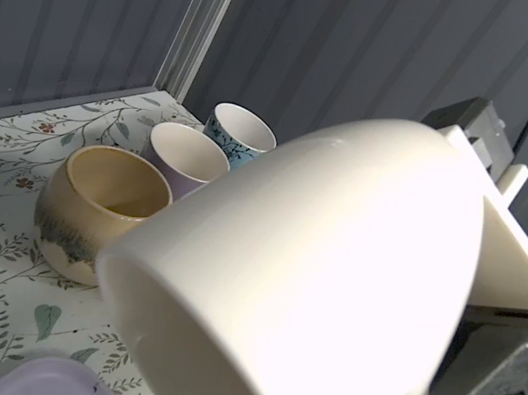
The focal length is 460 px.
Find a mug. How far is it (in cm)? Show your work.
Location: (86, 208)
Edges: (45, 258), (140, 157)
Span in pixels = sqrt((140 - 45)**2 + (258 - 157)**2) = 139 px
True span ~ 10.9 cm
Depth = focal length * true span / span in pixels = 460 * 10.9 / 139 = 36.1 cm
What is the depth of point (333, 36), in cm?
65.2
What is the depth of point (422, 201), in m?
0.120
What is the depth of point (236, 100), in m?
0.737
